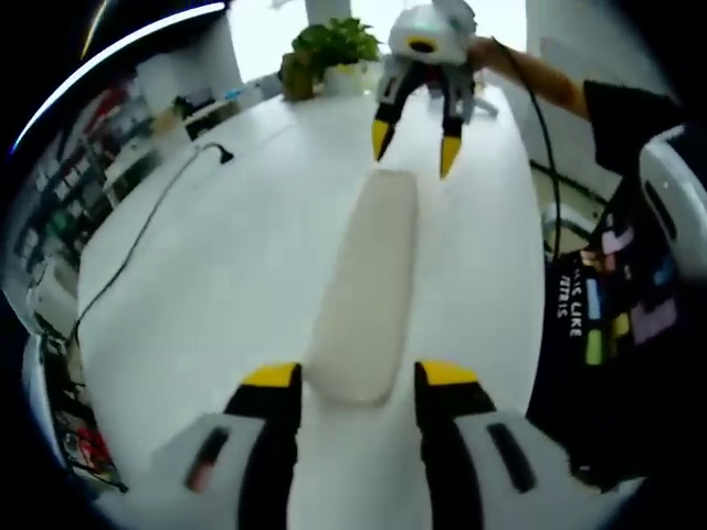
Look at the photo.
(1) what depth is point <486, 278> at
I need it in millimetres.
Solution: Around 187 millimetres
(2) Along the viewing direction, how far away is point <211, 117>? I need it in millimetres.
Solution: Around 2248 millimetres
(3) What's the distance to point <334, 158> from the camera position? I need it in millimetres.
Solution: Around 352 millimetres
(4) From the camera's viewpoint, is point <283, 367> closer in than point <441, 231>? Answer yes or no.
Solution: Yes
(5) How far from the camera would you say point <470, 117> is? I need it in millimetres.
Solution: Around 188 millimetres
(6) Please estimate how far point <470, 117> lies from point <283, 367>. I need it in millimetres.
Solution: Around 267 millimetres
